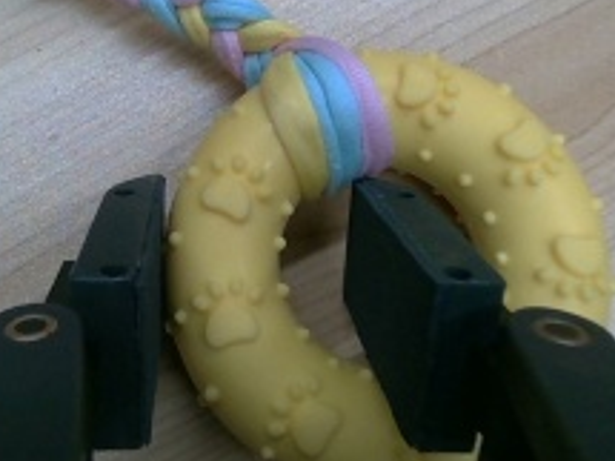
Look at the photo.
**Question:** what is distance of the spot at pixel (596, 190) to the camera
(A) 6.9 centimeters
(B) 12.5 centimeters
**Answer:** (B)

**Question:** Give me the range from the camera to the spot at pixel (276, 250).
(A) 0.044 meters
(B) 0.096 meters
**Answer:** (B)

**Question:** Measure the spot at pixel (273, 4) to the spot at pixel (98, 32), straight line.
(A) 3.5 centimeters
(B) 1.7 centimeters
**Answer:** (A)

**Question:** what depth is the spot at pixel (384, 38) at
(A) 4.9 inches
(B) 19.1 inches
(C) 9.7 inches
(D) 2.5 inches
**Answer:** (A)

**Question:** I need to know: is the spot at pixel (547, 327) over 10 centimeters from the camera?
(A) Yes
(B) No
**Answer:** (B)

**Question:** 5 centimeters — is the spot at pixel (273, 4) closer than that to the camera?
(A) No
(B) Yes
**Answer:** (A)

